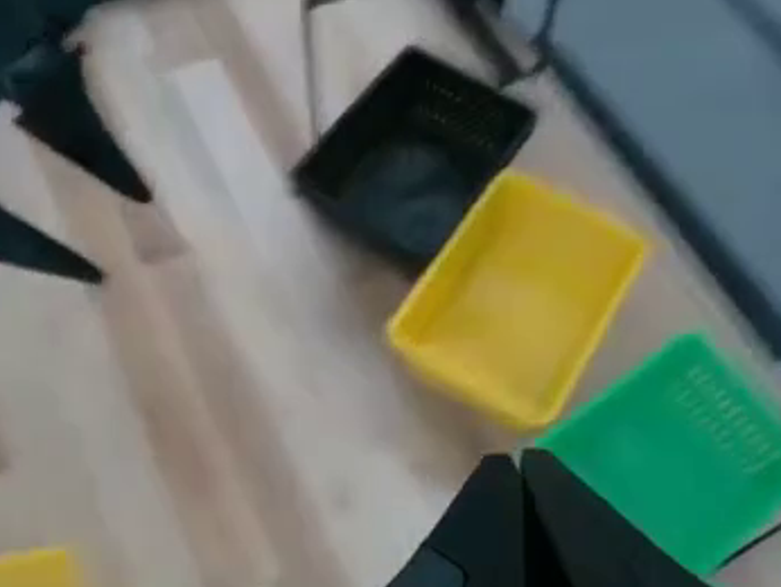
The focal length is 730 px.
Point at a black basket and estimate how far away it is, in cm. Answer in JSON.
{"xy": [393, 174], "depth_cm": 55.9}
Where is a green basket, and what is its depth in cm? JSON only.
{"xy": [685, 448], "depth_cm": 47.5}
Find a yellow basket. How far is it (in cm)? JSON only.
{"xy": [504, 314], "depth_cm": 52.7}
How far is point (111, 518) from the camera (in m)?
0.482
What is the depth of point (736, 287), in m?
0.941
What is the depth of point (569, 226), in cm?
50.6
